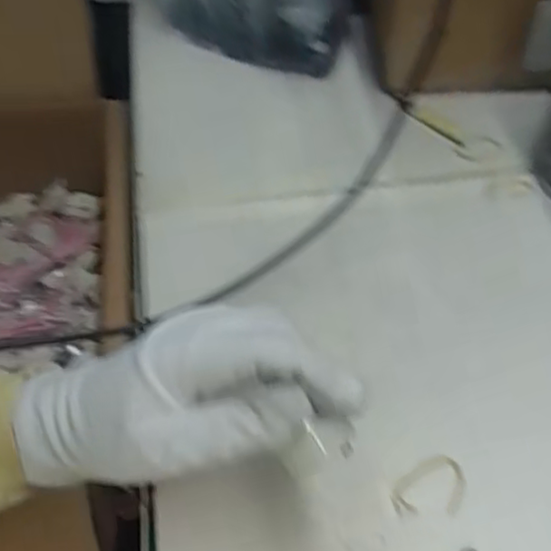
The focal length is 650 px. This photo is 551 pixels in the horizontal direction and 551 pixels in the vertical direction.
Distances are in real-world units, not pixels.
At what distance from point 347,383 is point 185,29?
0.44 meters

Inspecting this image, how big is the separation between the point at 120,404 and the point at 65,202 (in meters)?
0.50

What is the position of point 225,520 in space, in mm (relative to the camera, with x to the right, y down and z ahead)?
(-23, 112, 278)

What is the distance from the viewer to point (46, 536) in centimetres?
42.3

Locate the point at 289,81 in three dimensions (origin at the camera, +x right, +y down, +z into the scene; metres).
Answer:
(0.011, -0.142, 0.540)

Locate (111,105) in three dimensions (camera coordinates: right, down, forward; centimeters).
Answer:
(-16.5, -16.1, 69.9)

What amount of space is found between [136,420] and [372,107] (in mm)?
356

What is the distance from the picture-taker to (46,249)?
66.1cm

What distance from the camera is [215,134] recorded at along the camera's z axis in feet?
1.74

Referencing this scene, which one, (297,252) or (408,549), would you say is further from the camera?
(297,252)

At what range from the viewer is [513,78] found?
51.8cm

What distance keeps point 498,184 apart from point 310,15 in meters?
0.20

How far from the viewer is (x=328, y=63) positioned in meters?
0.54

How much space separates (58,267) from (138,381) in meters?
0.43

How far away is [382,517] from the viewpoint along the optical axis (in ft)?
0.95

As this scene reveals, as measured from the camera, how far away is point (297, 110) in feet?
1.74

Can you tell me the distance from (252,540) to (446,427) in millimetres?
121

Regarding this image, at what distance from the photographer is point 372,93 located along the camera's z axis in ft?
1.73

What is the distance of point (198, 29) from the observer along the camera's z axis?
1.958ft
